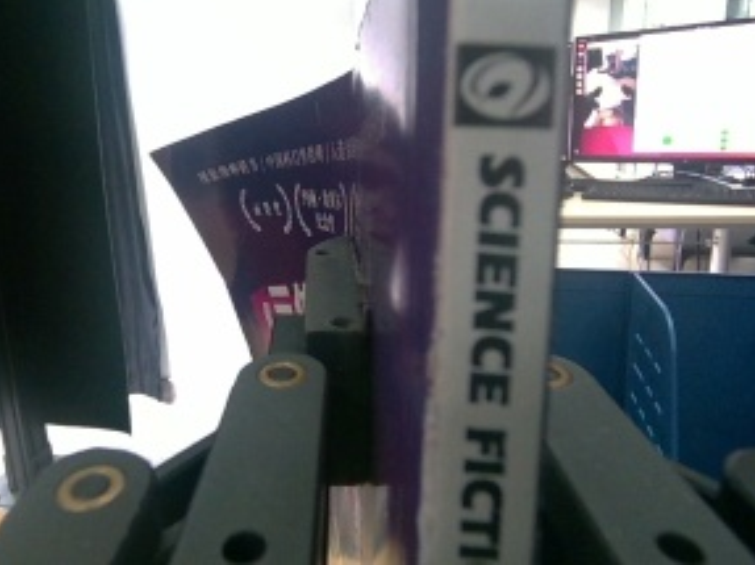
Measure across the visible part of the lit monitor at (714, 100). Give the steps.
Real span ≈ 35.9 cm
Edge pixels: (714, 22), (714, 161)
Apparent span = 161 − 22 = 139 px
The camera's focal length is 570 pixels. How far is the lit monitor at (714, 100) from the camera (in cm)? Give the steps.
Distance = focal length × real span ÷ apparent span = 570 × 35.9 ÷ 139 = 147.2 cm
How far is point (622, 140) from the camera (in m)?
1.641
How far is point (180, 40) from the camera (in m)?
1.841
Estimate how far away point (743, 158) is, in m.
1.485
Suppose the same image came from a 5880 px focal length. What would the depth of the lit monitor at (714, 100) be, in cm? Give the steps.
Distance = focal length × real span ÷ apparent span = 5880 × 35.9 ÷ 139 = 1518.6 cm
